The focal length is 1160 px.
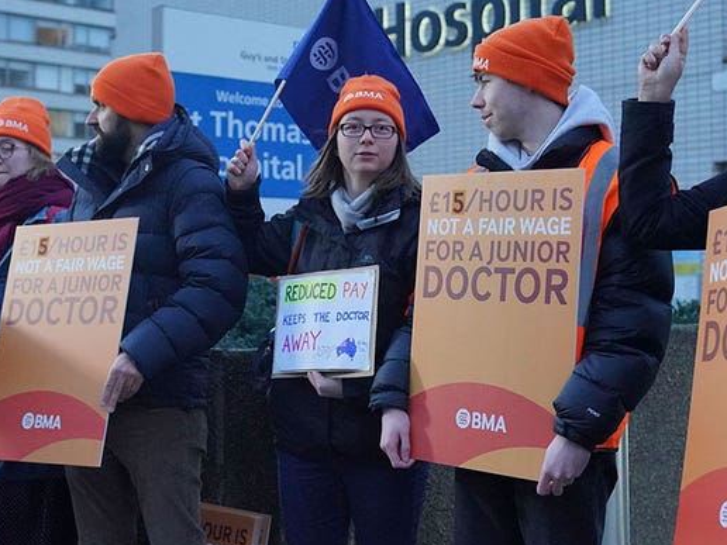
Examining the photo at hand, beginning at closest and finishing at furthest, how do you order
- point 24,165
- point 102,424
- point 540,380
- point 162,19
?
point 540,380, point 102,424, point 24,165, point 162,19

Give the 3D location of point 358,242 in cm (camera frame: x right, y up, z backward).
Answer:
(-1, 9, -346)

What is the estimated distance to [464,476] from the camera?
2977 mm

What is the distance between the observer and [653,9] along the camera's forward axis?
601 inches

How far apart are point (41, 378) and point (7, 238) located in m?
0.72

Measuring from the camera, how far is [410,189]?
3.51 m

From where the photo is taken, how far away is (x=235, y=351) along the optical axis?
426cm

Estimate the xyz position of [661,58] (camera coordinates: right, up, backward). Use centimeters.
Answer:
(67, 48, -263)

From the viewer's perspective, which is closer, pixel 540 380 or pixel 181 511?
pixel 540 380

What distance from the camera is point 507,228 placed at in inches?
114

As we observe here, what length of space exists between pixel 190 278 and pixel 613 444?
1349 millimetres

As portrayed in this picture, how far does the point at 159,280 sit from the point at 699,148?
1159 cm

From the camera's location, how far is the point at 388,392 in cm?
303

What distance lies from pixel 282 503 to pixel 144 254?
87cm

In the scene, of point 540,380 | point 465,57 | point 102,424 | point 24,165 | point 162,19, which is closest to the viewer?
point 540,380

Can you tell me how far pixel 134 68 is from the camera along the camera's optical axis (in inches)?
147

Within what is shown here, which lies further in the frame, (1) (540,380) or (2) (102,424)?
(2) (102,424)

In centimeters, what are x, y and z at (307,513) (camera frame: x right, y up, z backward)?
(-16, -71, -343)

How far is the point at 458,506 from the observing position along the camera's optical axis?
301 centimetres

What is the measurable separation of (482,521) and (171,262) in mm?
1303

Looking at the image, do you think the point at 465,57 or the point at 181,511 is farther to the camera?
the point at 465,57

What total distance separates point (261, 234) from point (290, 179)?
122 inches

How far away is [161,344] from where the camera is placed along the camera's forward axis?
3.36 metres
